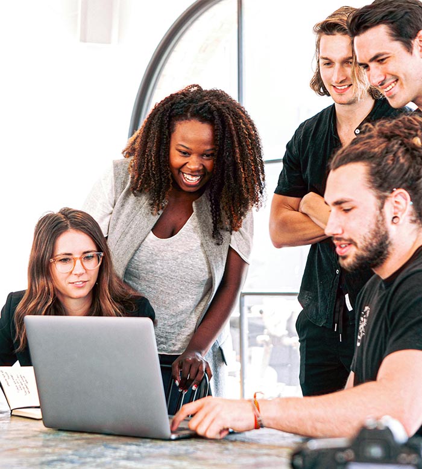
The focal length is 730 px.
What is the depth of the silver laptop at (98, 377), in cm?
151.9
